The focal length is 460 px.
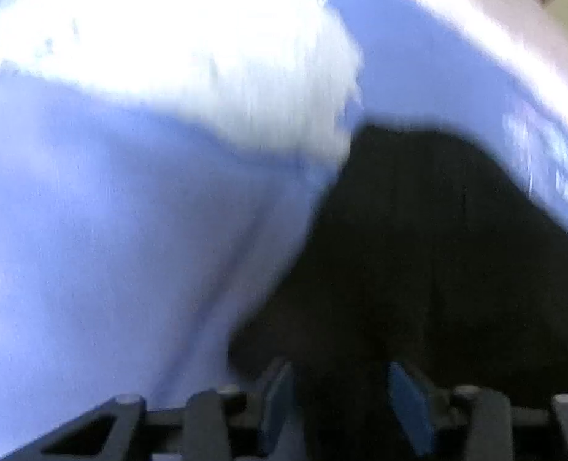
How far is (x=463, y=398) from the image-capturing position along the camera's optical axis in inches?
3.63

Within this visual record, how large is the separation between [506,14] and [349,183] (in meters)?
0.887

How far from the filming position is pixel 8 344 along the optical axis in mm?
170

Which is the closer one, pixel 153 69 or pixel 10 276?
pixel 10 276

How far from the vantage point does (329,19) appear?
0.377 m

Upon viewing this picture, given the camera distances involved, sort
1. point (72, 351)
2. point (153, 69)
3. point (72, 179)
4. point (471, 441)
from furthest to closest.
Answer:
point (153, 69) > point (72, 179) > point (72, 351) > point (471, 441)

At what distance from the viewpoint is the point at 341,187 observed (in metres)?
0.335

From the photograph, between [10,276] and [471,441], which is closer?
[471,441]

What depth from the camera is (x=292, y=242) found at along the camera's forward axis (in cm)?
27.9

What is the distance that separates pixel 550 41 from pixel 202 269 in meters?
1.150

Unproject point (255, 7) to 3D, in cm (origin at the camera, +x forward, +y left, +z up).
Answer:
(35.5, 2.9, 19.0)

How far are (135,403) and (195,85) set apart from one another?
0.253m

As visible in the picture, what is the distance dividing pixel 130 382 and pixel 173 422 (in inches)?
4.31

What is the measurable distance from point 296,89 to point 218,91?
0.196ft

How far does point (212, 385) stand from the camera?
0.204 m

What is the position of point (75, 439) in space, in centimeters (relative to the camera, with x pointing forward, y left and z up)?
(7.9, 4.4, -4.1)

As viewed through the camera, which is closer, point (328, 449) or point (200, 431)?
point (200, 431)

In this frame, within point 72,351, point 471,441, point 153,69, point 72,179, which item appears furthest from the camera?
point 153,69

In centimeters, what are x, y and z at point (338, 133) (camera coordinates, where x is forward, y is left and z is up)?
(35.0, -4.1, 7.7)

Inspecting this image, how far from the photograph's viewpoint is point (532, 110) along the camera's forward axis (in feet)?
2.446

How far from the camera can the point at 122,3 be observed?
294 mm

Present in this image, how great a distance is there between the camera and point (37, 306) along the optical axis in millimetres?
186

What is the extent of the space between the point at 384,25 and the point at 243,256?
0.511 metres
